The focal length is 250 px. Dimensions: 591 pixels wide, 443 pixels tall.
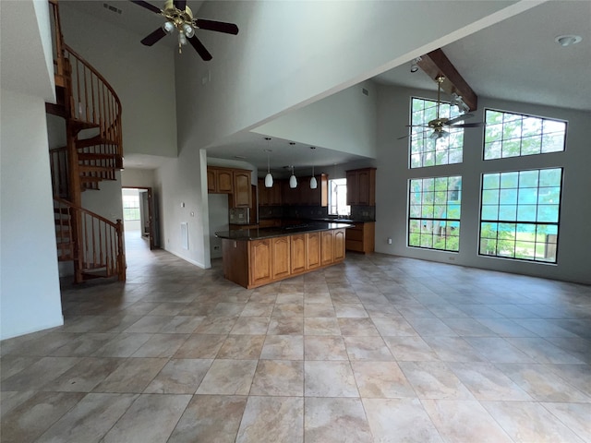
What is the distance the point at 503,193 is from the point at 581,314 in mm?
2681

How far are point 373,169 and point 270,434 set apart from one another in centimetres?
654

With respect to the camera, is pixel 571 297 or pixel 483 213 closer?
pixel 571 297

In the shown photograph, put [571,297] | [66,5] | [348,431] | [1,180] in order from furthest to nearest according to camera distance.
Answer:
[66,5] → [571,297] → [1,180] → [348,431]

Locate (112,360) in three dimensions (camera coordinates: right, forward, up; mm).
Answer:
(-1693, 2279, -1283)

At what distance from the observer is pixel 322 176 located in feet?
26.4

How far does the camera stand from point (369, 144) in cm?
673

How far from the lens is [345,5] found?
92.3 inches

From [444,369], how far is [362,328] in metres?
0.89

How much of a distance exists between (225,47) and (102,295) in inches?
185

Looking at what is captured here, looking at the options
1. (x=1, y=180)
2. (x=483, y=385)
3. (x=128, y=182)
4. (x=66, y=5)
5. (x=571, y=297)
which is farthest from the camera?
(x=128, y=182)

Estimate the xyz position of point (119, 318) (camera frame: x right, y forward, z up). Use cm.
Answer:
(-223, 313, -124)

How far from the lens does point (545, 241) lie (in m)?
4.58

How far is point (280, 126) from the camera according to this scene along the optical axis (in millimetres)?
4406

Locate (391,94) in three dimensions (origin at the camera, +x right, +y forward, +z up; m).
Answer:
(2.56, 6.54, 3.37)

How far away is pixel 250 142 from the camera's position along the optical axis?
16.0 feet

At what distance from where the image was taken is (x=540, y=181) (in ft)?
15.1

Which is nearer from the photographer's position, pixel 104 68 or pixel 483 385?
pixel 483 385

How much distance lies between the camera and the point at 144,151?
18.6 ft

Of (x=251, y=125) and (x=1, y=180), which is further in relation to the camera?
(x=251, y=125)

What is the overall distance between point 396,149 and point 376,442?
6.43 metres

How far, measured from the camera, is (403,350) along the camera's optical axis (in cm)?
240

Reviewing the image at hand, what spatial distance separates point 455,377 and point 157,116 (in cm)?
707
